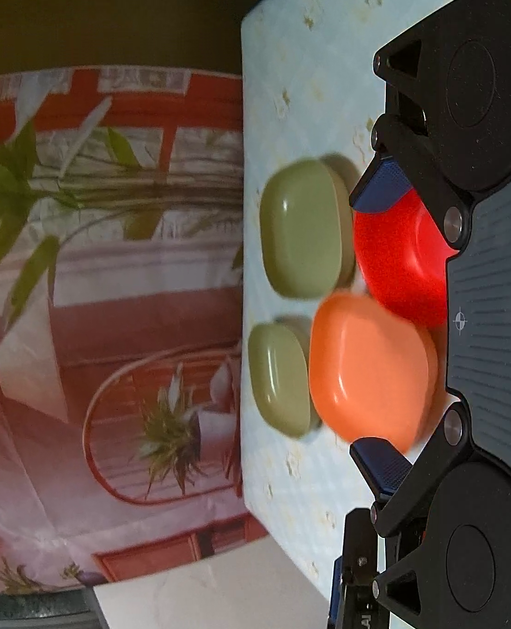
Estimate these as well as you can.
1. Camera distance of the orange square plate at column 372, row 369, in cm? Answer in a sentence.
The camera is 31.7 cm from the orange square plate at column 372, row 369.
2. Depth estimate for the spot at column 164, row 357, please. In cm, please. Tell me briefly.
63.0 cm, roughly.
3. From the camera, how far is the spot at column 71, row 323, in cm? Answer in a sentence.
It's about 52.5 cm away.
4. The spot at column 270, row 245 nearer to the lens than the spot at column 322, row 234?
Nope.
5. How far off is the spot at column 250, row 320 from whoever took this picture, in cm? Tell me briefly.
Roughly 56.1 cm from the viewpoint.
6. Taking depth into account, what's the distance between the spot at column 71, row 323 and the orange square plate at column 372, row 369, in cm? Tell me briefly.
Around 47.1 cm.
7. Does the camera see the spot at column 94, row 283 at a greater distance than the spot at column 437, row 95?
Yep.
